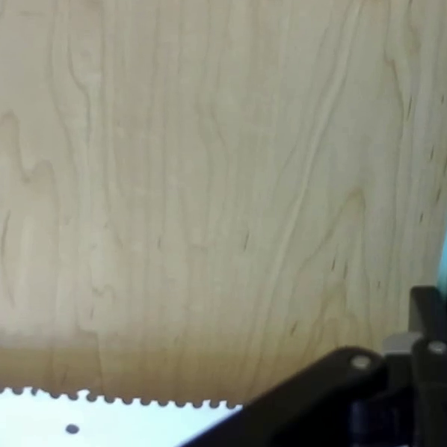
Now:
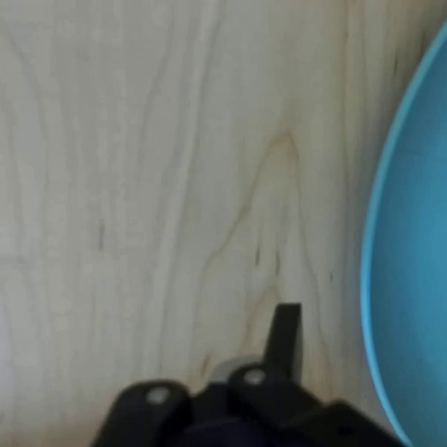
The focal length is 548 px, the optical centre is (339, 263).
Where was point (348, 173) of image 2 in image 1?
[396, 218]
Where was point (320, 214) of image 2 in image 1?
[375, 242]
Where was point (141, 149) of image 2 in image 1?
[275, 193]
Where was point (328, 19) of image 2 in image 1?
[390, 126]
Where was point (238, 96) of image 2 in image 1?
[333, 167]
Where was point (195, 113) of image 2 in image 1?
[307, 175]
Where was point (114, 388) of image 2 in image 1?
[239, 333]
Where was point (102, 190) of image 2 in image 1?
[250, 214]
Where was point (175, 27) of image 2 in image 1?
[302, 128]
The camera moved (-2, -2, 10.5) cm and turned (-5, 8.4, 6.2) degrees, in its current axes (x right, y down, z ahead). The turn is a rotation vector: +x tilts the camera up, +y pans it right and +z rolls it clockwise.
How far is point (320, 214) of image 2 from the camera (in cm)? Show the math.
Match in image 1: (375, 242)
Lens distortion: small
Without the rotation = (375, 242) rotated by (5, -8.4, -6.2) degrees = (289, 194)
Disparity in x = 289 − 320 = -31 px
Pixels from centre = 289 − 339 = -50 px
Depth = (focal length × move right − pixels from centre × move ahead) / disparity = (548 × (-2) − (-50) × 10.5) / (-31) = (-1096 − (-525)) / (-31) = -571 / (-31) = 18.4 cm
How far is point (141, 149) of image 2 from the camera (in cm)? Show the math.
Match in image 1: (275, 193)
Lens distortion: small
Without the rotation = (275, 193) rotated by (5, -8.4, -6.2) degrees = (180, 153)
Disparity in x = 180 − 141 = 39 px
Pixels from centre = 180 − 339 = -159 px
Depth = (focal length × move right − pixels from centre × move ahead) / disparity = (548 × (-2) − (-159) × 10.5) / 39 = (-1096 − (-1669.5)) / 39 = 573.5 / 39 = 14.7 cm
